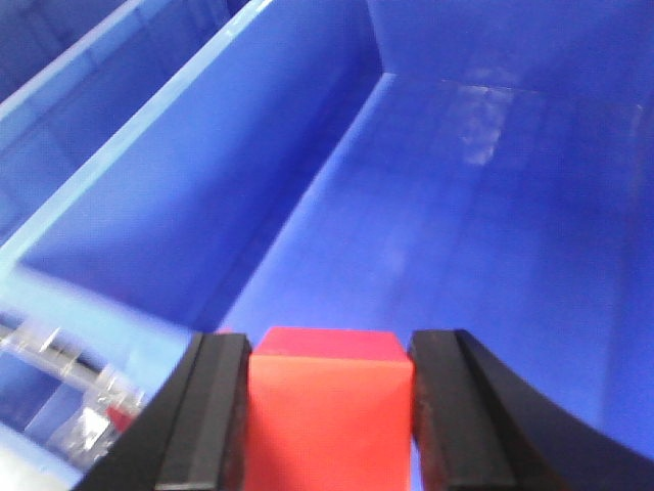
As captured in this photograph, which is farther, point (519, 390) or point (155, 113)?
point (155, 113)

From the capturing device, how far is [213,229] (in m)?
0.426

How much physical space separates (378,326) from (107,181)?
22.5cm

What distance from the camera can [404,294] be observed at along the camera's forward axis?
0.420 metres

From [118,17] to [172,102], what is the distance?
169 millimetres

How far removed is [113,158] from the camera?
32.1 cm

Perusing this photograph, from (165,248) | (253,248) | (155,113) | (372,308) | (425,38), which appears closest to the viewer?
(155,113)

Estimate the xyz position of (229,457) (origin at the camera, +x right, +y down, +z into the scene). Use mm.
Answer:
(-15, 35, 78)

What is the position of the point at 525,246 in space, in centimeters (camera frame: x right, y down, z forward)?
(17.0, 1.4, 43.3)

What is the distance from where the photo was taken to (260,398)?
101 mm

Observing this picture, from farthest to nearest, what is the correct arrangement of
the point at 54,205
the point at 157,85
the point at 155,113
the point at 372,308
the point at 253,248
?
the point at 157,85, the point at 253,248, the point at 372,308, the point at 155,113, the point at 54,205

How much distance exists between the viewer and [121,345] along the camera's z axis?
23.5cm

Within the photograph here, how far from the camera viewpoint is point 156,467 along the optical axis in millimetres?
72

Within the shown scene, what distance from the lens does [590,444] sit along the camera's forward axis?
69 millimetres

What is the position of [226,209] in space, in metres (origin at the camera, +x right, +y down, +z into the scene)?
(-0.086, -0.018, 0.435)

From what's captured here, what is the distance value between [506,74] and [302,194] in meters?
0.263

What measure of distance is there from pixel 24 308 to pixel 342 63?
16.34 inches

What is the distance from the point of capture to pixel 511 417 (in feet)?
0.249

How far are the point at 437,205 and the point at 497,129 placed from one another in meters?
0.121

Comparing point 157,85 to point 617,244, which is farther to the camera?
point 157,85

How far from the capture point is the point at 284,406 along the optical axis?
0.101 metres

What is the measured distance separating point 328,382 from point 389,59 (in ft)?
1.853

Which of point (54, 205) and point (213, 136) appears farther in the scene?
point (213, 136)
